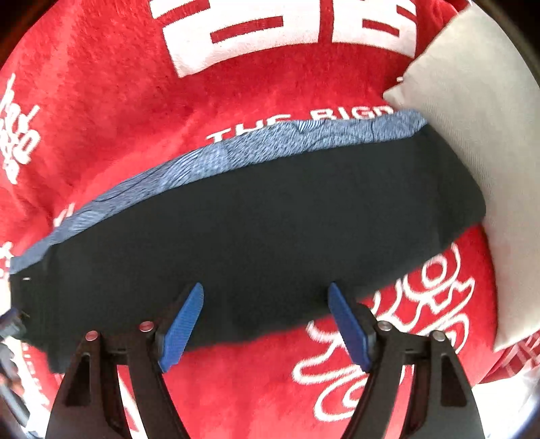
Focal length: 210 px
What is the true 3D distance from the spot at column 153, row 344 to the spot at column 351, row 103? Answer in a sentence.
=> The vector from the spot at column 153, row 344 to the spot at column 351, row 103 has a length of 28.3 cm.
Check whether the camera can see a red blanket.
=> Yes
